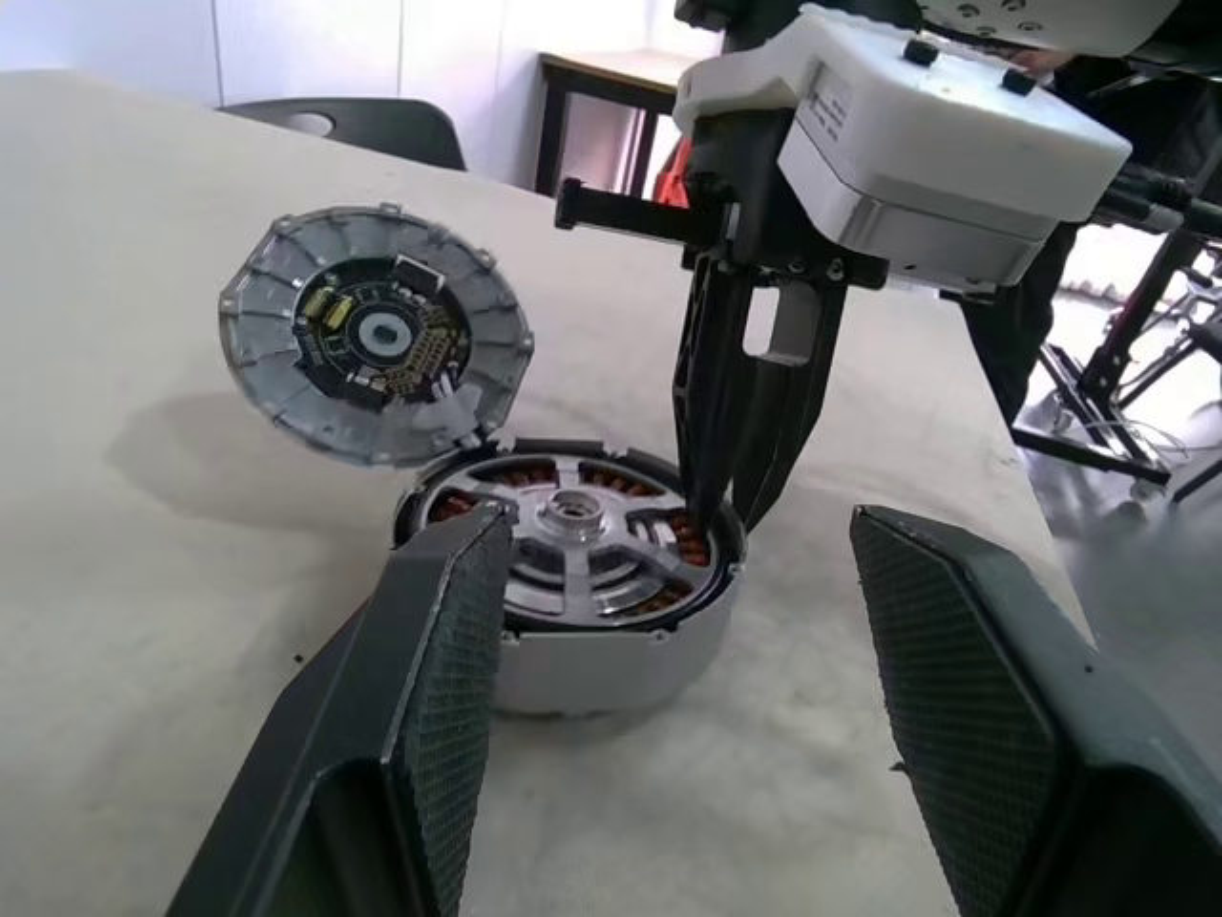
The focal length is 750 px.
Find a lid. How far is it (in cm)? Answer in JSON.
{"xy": [375, 333], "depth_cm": 20.4}
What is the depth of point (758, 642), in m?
0.212
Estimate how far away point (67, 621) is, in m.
0.177
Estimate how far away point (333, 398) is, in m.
0.200
